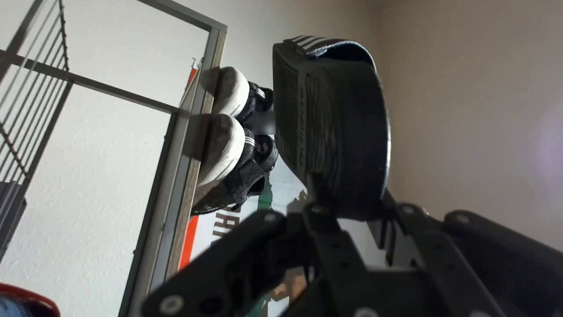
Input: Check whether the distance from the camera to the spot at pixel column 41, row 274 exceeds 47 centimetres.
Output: Yes.
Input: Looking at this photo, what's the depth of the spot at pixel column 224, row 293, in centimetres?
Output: 8.6 centimetres.
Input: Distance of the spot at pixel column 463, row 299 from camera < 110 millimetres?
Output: Yes.
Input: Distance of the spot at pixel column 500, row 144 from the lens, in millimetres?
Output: 1340 millimetres.
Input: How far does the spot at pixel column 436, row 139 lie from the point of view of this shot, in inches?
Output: 63.3 inches.
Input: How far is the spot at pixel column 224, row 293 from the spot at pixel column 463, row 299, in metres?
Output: 0.058 metres.
